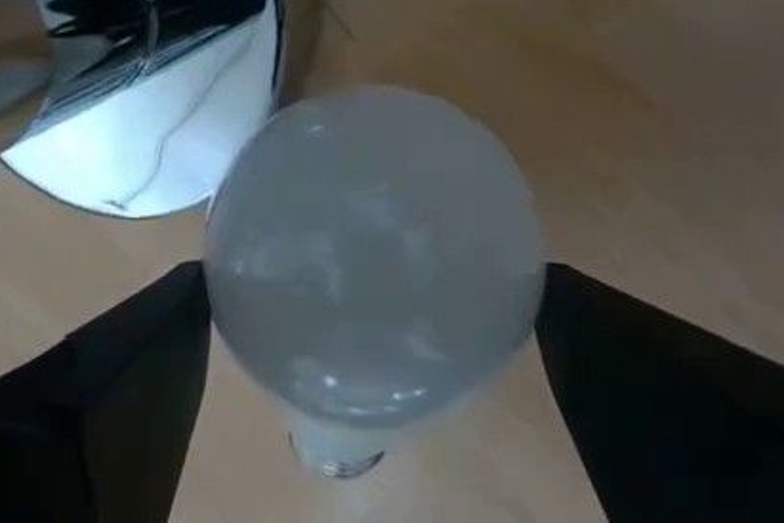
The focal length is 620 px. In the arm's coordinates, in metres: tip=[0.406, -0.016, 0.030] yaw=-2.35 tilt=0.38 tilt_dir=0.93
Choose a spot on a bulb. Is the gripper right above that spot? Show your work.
Bulb: pixel (374, 245)
Going straight down, the gripper lands at: (384, 292)
Offset right in the picture ~ 0.003 m
Offset up in the picture ~ 0.018 m
Picture right, in the arm's axes = (cos(yaw), sin(yaw)) = (cos(-2.35), sin(-2.35)) = (-0.703, -0.711)
Picture up, in the arm's axes = (-sin(yaw), cos(yaw)) = (0.711, -0.703)
Move = offset right * picture right + offset up * picture up = 0.003 * (-0.703, -0.711) + 0.018 * (0.711, -0.703) = (0.011, -0.015) m
Target = tip + move = (0.406, -0.016) + (0.011, -0.015) = (0.417, -0.031) m
Distance to move = sqrt(0.011**2 + (-0.015)**2) = 0.019 m
Lined up (within 0.02 m)? 0.019 < 0.02, so yes
